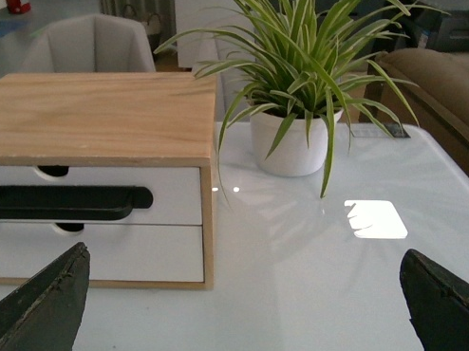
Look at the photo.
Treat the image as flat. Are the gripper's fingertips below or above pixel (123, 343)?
Above
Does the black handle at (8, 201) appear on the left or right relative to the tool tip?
Left
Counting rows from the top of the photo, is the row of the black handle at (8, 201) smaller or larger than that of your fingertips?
Smaller
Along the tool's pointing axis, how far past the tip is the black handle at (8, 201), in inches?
~10.4 in
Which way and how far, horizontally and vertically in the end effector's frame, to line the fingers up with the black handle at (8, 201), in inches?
9.2 in left; 6.3 in down
